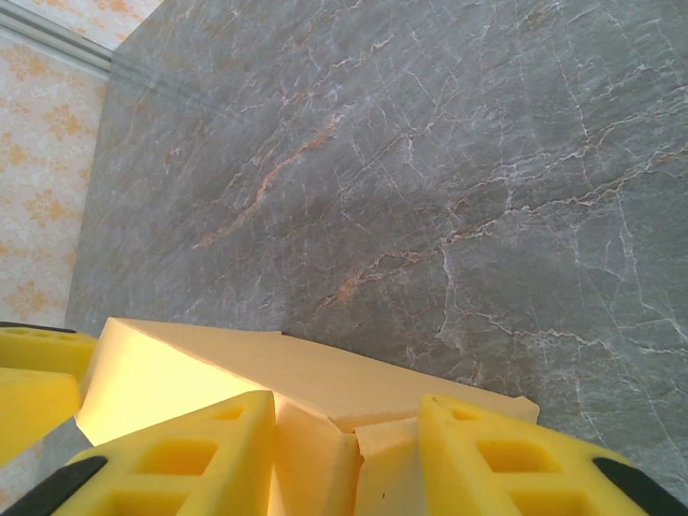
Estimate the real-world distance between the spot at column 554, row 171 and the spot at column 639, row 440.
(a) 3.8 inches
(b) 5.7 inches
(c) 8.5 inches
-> a
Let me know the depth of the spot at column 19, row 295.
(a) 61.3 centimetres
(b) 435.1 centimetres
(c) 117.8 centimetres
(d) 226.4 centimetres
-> a
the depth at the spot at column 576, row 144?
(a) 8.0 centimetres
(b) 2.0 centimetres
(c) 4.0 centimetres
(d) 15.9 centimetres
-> d
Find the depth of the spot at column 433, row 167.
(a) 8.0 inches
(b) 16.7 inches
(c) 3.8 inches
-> a
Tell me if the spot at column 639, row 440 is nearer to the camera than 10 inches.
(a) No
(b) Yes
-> b
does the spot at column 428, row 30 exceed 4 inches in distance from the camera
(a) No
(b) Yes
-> b
